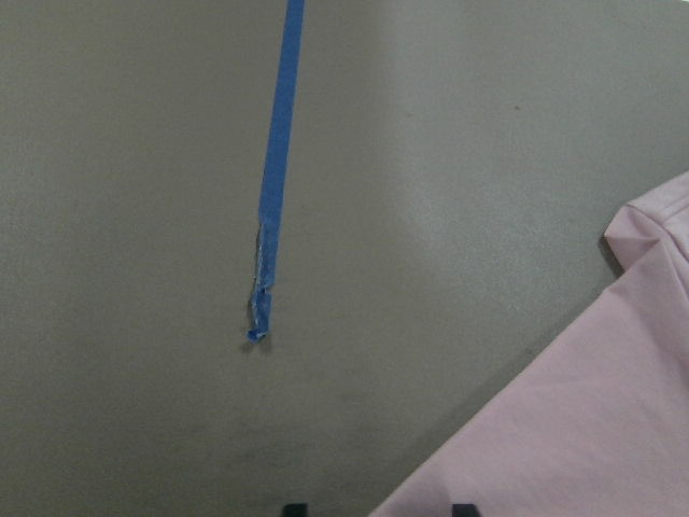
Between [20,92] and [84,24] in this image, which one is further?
[84,24]

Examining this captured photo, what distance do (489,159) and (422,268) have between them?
72 mm

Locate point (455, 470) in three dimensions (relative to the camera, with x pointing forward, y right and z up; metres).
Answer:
(0.169, 0.037, -0.070)

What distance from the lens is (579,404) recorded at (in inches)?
7.28

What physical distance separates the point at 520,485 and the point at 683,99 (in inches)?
9.35

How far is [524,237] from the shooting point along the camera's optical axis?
0.221 meters

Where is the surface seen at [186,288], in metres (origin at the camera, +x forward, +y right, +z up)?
(0.194, -0.061, -0.010)

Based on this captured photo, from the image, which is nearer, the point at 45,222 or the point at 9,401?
the point at 9,401

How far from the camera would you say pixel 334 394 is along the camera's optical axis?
0.589 ft

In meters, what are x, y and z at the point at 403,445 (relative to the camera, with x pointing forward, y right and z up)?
(0.173, 0.020, -0.064)

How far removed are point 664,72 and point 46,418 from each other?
35.0cm

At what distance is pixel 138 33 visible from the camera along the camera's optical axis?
26.3 centimetres

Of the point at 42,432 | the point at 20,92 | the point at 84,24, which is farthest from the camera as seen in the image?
the point at 84,24

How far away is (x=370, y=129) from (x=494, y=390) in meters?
0.134

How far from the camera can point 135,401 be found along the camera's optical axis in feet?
0.564

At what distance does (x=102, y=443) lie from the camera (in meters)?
0.164

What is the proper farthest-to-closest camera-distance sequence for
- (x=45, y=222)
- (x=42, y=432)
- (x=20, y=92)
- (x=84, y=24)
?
(x=84, y=24) → (x=20, y=92) → (x=45, y=222) → (x=42, y=432)

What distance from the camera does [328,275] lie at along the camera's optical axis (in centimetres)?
20.3

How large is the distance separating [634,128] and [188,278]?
236 mm

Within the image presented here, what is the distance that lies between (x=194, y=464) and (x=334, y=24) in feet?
0.776

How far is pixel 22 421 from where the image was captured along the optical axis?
0.166 m

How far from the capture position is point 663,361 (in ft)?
0.645

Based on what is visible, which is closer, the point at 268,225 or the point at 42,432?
the point at 42,432
